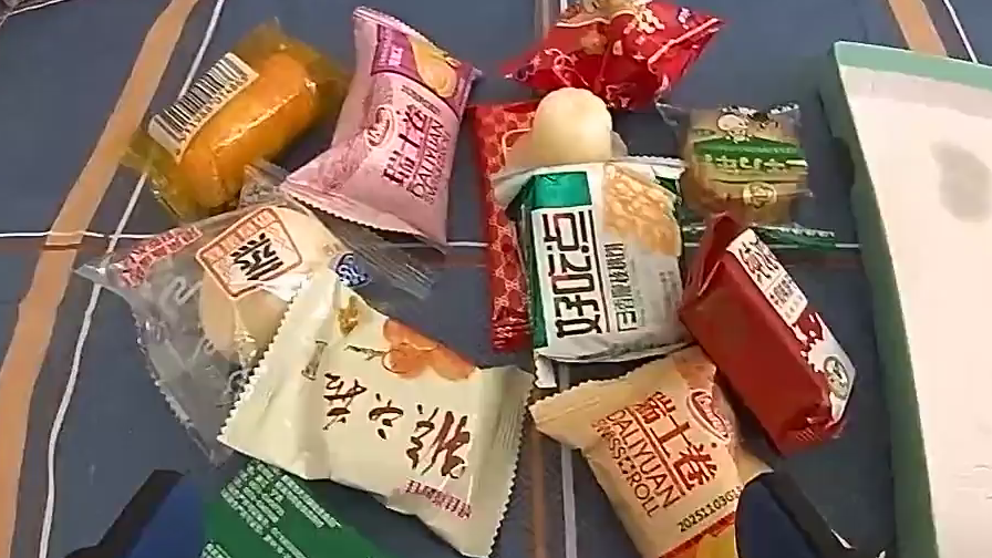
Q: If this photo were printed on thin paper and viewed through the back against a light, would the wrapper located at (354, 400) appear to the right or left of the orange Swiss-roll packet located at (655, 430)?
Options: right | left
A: right
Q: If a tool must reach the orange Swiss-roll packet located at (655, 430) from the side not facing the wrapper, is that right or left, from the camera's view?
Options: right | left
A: right
